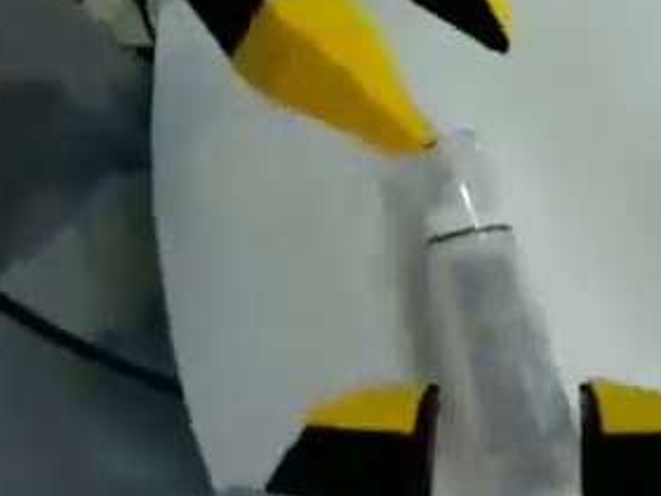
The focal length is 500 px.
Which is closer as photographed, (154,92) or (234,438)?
(234,438)

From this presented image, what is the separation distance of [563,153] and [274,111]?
12.7 centimetres

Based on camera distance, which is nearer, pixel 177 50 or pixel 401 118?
pixel 401 118

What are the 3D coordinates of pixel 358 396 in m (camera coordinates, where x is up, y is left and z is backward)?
(-0.032, -0.005, -0.104)

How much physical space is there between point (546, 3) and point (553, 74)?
0.062m

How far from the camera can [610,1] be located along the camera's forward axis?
215 mm

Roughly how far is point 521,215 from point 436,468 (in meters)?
0.093

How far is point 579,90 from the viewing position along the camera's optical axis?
18.8 centimetres

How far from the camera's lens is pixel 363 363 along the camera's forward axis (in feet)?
0.504

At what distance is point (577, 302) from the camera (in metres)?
0.145

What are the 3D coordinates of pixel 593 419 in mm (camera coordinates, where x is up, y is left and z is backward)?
(-38, -51, -87)

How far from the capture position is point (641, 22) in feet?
0.665

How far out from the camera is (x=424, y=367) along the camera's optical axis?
0.148m

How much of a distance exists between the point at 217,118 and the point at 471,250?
14.0cm

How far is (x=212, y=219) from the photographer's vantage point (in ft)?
0.636

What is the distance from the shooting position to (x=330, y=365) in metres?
0.156

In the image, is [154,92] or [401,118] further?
[154,92]

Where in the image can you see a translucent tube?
(488,344)
